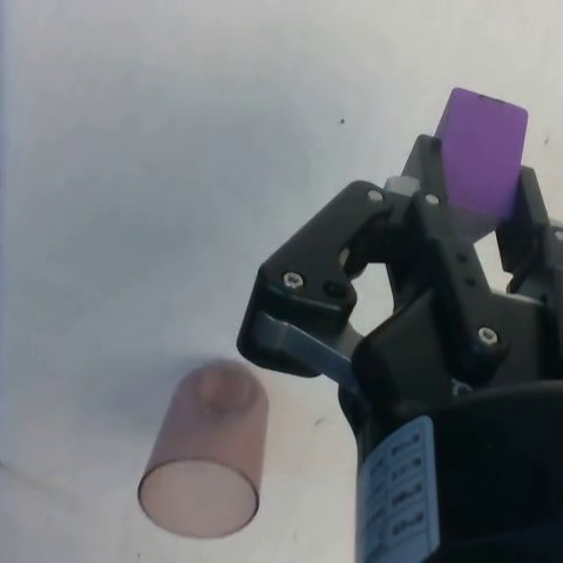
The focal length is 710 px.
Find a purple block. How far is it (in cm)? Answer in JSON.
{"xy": [494, 161], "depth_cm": 21.9}
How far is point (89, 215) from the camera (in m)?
0.421
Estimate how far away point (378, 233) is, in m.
0.188
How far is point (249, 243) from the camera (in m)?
0.433
